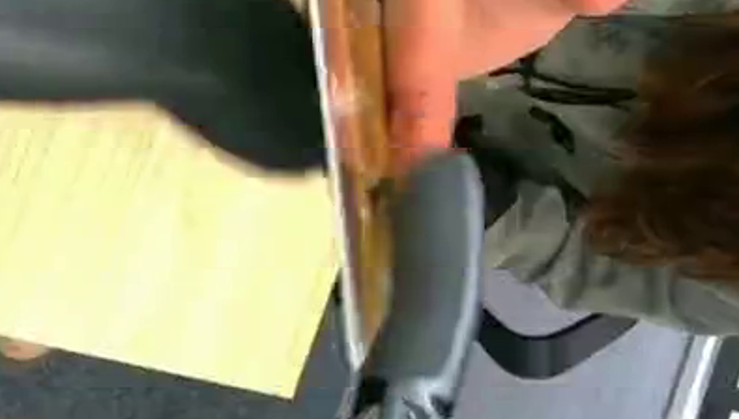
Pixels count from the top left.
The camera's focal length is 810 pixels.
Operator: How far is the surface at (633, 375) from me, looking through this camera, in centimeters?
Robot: 274.2 cm
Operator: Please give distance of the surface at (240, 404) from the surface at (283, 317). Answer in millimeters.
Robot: 1029 mm
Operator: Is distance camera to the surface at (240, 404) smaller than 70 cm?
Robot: no
